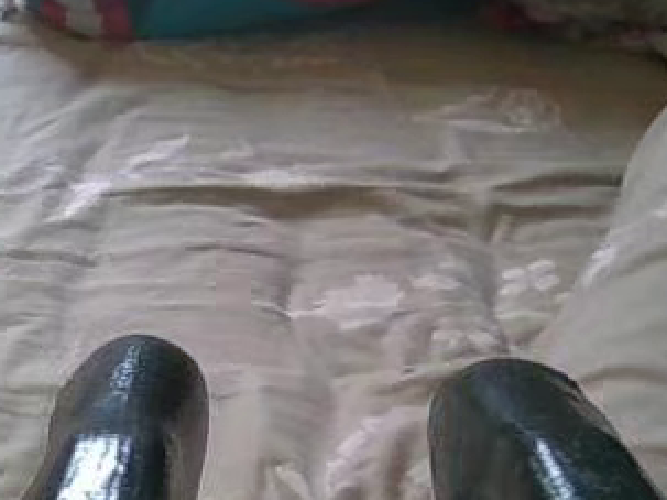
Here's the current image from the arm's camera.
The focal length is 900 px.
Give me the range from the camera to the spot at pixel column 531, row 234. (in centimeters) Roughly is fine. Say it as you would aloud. Sixty-nine centimetres.
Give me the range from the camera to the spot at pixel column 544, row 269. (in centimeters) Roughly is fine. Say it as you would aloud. Sixty-five centimetres.
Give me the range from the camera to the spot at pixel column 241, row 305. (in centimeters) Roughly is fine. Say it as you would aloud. Fifty-seven centimetres.
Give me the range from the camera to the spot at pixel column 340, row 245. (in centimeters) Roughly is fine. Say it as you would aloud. Sixty-five centimetres.
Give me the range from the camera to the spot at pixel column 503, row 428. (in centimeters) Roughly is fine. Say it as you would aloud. Eight centimetres.
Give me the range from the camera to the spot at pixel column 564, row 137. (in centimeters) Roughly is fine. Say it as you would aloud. Eighty-one centimetres.
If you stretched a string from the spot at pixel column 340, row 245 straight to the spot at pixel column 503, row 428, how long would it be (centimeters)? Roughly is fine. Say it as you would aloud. Fifty-seven centimetres.
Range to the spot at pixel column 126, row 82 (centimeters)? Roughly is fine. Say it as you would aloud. Eighty-two centimetres.
